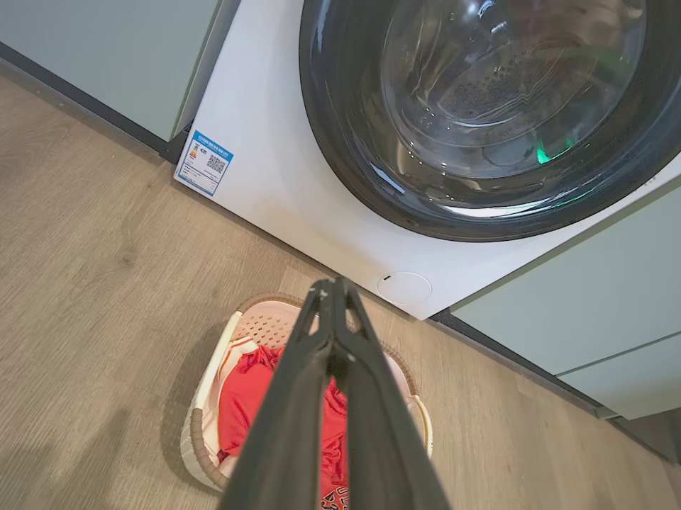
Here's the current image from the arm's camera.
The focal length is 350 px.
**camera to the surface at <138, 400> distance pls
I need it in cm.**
44.1 cm

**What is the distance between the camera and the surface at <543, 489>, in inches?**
31.4 in

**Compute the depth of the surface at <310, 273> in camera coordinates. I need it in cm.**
71.8 cm

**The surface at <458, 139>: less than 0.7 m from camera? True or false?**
true

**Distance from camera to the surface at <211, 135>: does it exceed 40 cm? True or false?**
true

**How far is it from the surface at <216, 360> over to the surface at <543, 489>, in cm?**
86.3 cm

